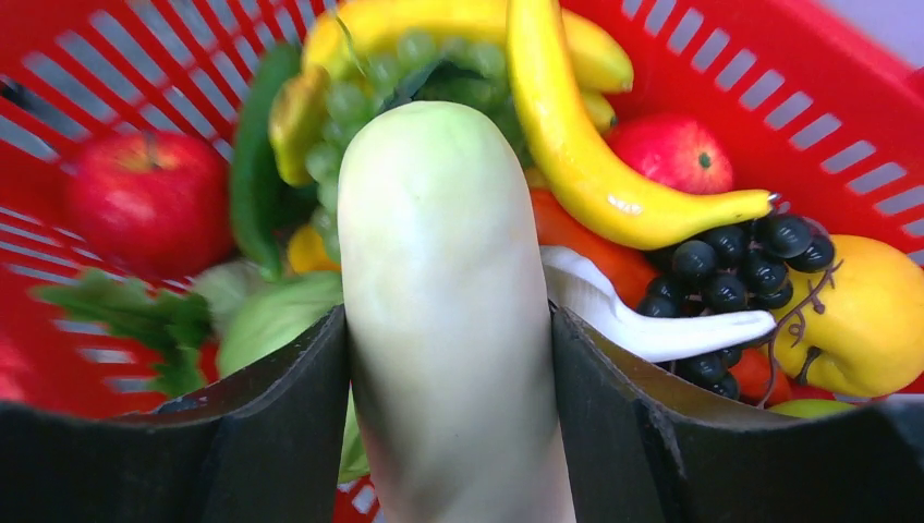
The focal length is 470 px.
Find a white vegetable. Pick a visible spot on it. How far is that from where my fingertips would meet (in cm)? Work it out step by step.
Where the fingertips would meet: pixel (454, 316), depth ≈ 15.0 cm
White vegetable: pixel (444, 286), depth ≈ 11.6 cm
Forward = object depth - fingertip depth = 11.6 - 15.0 = -3.4 cm
Right of the fingertips ≈ -0.2 cm
Down from the fingertips ≈ -1.1 cm
Straight-line distance = √(forward² + right² + down²) = √((-3.4)² + (-0.2)² + (-1.1)²) = 3.6 cm
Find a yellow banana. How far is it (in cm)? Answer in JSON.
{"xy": [643, 215], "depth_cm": 20.8}
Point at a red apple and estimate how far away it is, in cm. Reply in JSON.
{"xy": [148, 182], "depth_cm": 22.2}
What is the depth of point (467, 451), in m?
0.12
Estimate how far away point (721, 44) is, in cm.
22.5
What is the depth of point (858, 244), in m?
0.22
